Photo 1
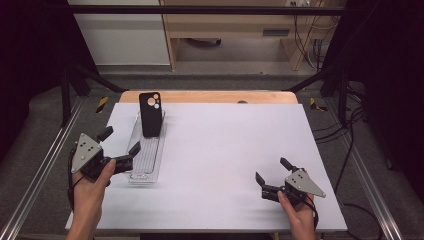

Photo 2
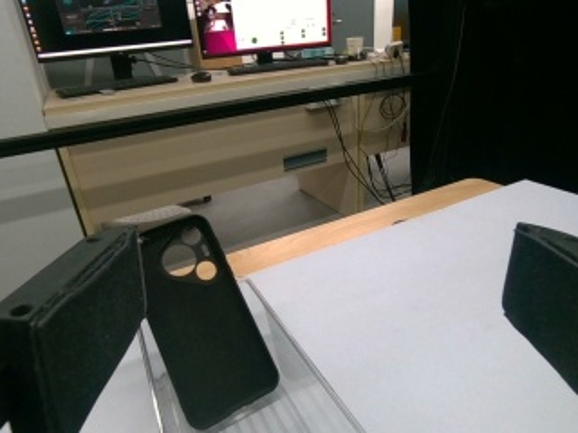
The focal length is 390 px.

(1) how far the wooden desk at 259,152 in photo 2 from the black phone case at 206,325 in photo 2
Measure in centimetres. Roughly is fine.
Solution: Straight line: 129 cm.
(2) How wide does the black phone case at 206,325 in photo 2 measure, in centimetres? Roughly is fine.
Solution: Close to 8 cm.
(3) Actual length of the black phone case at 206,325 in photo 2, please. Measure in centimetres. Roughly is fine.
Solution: About 16 cm.
